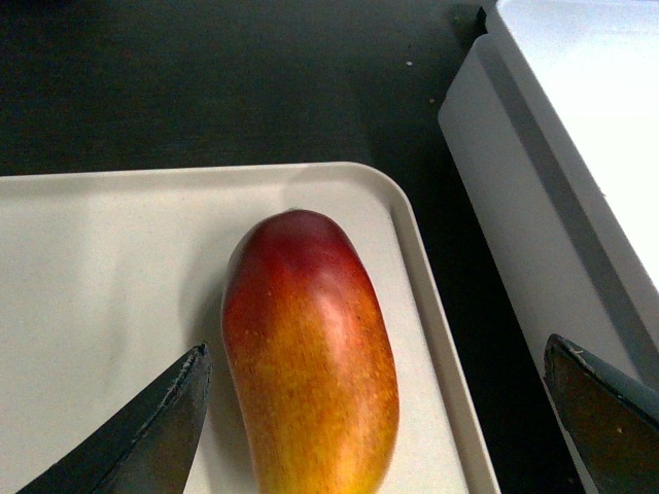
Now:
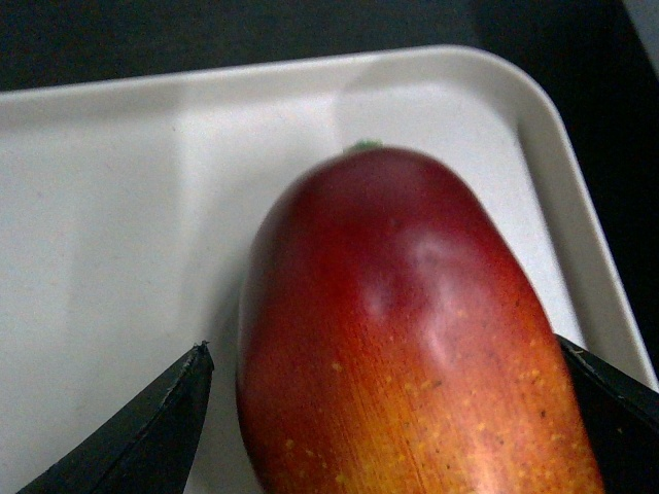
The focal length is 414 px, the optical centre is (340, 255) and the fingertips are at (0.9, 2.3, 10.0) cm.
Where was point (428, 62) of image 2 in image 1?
[338, 170]
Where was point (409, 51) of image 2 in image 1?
[326, 164]
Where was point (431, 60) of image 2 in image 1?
[339, 169]
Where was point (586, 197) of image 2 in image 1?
[421, 245]
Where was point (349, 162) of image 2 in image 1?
[284, 215]
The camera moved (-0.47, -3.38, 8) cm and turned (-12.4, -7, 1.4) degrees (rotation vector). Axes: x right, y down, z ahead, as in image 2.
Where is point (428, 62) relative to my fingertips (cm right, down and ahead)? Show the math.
Same point in image 1: (338, 170)
Lens distortion: small
Without the rotation = (338, 170) rotated by (12.4, 7, -1.4) degrees = (387, 69)
Disparity in x = 387 − 428 = -41 px
Pixels from centre = 387 − 340 = 47 px
Depth = (focal length × move right − pixels from centre × move ahead) ÷ disparity = (414 × (-0.47) − 47 × 8) ÷ (-41) = (-194.58 − 376) ÷ (-41) = -570.58 ÷ (-41) = 13.9 cm
Right of the camera = (x − centre x) × depth ÷ focal length = (428 − 340) × 13.9 ÷ 414 = 3.0 cm
Down from the camera = (y − centre y) × depth ÷ focal length = (62 − 255) × 13.9 ÷ 414 = -6.5 cm
Offset = (right, down, depth) − fingertips = (3.0, -6.5, 13.9) − (0.9, 2.3, 10.0) = (2.1, -8.8, 3.9) cm
Would the fingertips close on that exact spot? no
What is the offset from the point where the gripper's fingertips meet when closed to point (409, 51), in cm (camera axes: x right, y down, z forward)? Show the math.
Same point in image 1: (326, 164)
Lens distortion: small
Without the rotation = (326, 164) rotated by (12.4, 7, -1.4) degrees = (374, 63)
Disparity in x = 374 − 409 = -35 px
Pixels from centre = 374 − 340 = 34 px
Depth = (focal length × move right − pixels from centre × move ahead) ÷ disparity = (414 × (-0.47) − 34 × 8) ÷ (-35) = (-194.58 − 272) ÷ (-35) = -466.58 ÷ (-35) = 13.3 cm
Right of the camera = (x − centre x) × depth ÷ focal length = (409 − 340) × 13.3 ÷ 414 = 2.2 cm
Down from the camera = (y − centre y) × depth ÷ focal length = (51 − 255) × 13.3 ÷ 414 = -6.6 cm
Offset = (right, down, depth) − fingertips = (2.2, -6.6, 13.3) − (0.9, 2.3, 10.0) = (1.3, -8.9, 3.3) cm
Would the fingertips close on that exact spot? no
